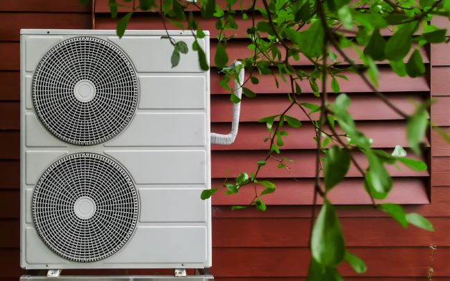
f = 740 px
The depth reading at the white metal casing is 3.64 m.
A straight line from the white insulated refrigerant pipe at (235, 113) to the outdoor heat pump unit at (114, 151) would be 0.81 m long.
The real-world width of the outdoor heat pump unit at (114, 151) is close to 1.04 m.
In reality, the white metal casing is 0.93 m wide.
